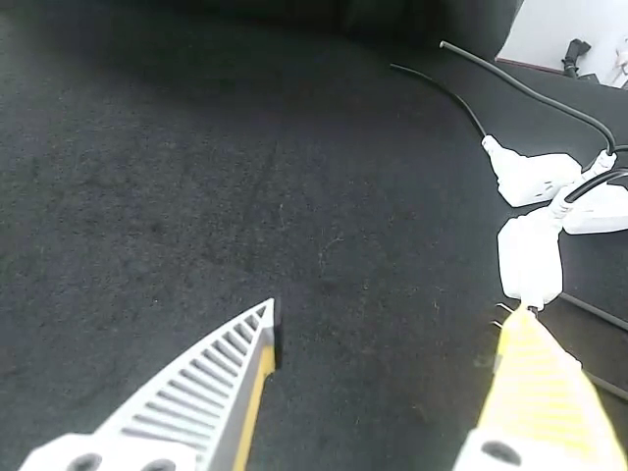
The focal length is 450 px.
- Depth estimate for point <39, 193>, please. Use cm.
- About 26.8 centimeters.
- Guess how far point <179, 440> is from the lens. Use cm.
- Around 7.8 centimeters.
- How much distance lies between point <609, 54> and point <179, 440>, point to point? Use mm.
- About 1622 millimeters, straight-line.
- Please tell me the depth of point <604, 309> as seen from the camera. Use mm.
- Approximately 265 millimeters.
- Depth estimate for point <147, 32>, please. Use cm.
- Around 36.4 centimeters.
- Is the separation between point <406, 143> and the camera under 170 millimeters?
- No
